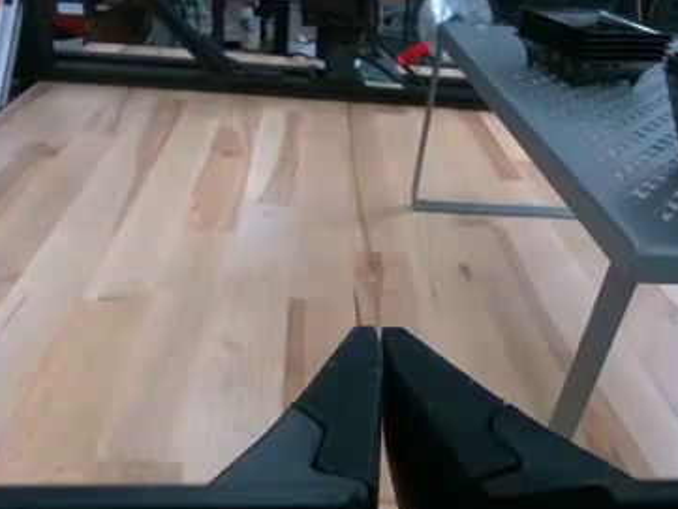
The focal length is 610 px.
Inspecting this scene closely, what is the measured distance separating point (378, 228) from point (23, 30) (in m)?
0.497

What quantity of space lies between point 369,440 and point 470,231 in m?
0.450

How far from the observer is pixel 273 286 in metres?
0.413

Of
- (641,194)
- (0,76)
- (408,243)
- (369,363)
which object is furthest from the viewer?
(0,76)

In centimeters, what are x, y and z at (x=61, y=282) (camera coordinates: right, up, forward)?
(-18.2, -1.8, 39.4)

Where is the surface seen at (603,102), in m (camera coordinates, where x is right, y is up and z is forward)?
(0.134, 0.077, 0.307)

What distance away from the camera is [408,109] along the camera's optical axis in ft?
2.442

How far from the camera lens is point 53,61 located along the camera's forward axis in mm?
721

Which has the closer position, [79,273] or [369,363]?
[369,363]

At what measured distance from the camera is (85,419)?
0.300 meters

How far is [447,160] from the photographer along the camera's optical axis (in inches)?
24.52

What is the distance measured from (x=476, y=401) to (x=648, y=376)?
341 mm

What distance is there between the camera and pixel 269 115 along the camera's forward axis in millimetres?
697

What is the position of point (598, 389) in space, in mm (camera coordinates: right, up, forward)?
(151, -79, 353)

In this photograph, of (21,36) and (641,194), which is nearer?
(641,194)

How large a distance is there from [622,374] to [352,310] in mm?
168

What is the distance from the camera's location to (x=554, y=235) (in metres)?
0.507

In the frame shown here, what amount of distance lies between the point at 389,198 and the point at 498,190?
0.360 ft

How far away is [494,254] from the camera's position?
0.472 meters

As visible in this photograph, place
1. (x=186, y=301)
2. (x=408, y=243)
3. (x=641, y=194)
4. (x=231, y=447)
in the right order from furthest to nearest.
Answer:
(x=408, y=243), (x=186, y=301), (x=231, y=447), (x=641, y=194)

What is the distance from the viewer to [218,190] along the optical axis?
525 mm

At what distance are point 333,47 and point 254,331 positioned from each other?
0.463m

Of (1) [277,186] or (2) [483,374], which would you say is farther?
(1) [277,186]
